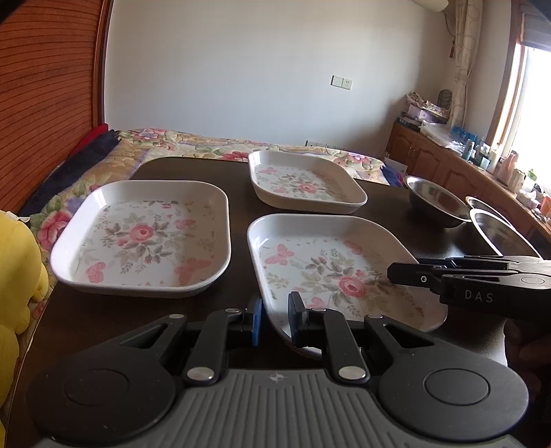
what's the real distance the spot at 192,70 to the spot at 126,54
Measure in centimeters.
~58.5 cm
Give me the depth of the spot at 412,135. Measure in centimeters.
The depth is 176.5 cm.
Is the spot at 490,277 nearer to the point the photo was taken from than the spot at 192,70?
Yes
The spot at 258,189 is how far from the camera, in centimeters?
That's 27.3 cm.
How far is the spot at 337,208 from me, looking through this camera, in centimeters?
Maybe 28.9 cm.
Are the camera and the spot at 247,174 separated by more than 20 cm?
Yes
